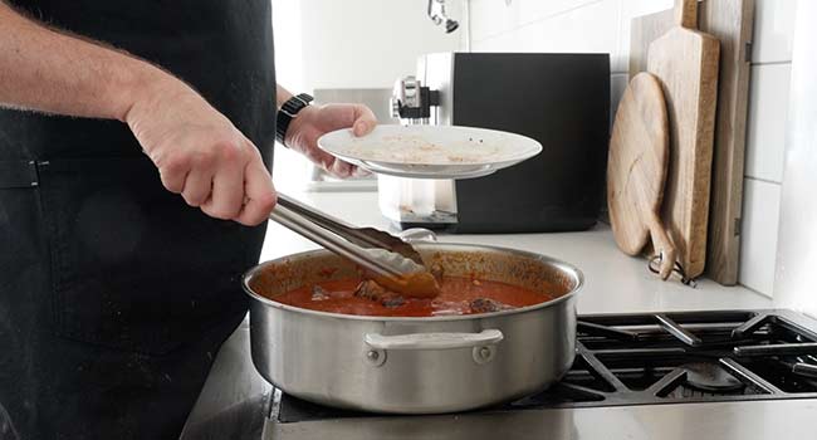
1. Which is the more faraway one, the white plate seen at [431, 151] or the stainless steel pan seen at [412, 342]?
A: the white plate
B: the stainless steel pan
A
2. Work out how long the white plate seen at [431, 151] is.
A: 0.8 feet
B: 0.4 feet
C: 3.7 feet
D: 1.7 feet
A
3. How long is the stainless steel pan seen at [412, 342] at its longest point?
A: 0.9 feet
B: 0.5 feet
A
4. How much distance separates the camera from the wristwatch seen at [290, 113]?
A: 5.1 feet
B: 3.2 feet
A
